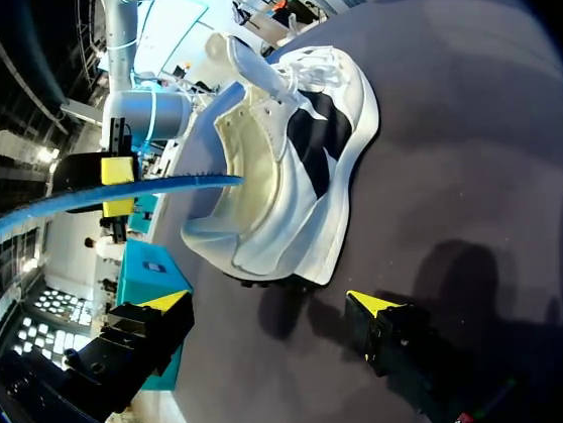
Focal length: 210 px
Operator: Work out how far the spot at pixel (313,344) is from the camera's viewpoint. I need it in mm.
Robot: 167mm
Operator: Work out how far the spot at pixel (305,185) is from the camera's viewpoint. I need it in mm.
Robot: 150mm
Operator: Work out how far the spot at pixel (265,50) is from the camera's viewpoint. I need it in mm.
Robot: 3011mm
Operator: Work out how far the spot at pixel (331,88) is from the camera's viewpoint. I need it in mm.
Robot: 176mm
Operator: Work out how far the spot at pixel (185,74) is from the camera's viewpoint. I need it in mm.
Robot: 3025mm
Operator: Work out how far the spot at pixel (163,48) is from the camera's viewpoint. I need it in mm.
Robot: 1690mm
